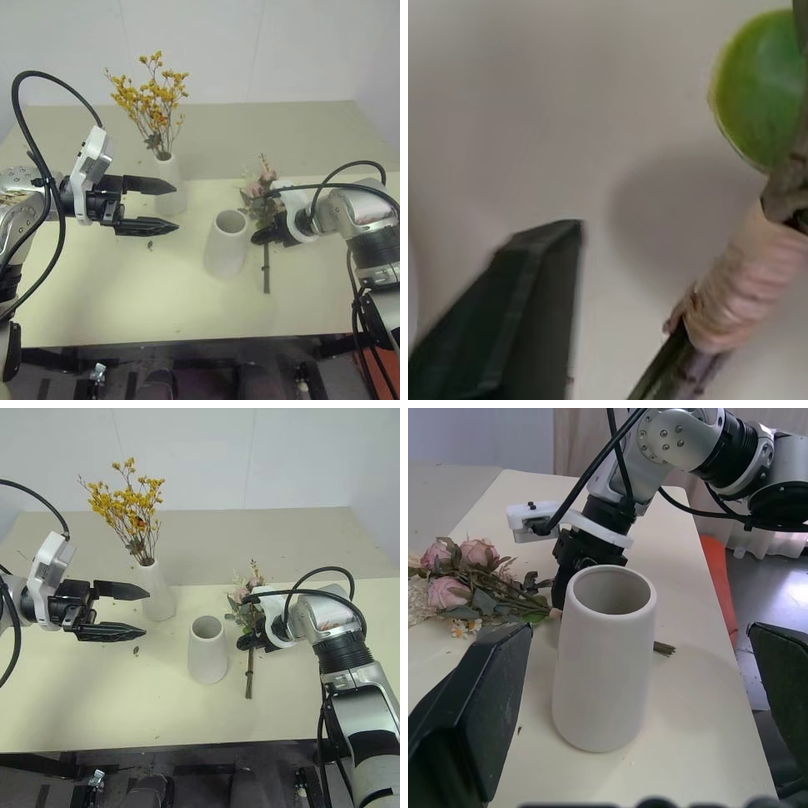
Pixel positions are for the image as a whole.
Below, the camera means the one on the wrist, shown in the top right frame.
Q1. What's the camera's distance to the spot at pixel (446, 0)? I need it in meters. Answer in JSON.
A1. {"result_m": 0.134}

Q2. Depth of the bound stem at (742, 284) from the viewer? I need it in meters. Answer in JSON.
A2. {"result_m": 0.095}

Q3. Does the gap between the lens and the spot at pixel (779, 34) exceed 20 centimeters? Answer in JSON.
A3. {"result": false}

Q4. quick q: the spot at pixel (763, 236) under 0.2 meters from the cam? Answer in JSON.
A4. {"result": true}

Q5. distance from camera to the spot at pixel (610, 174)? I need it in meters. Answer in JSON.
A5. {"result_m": 0.121}

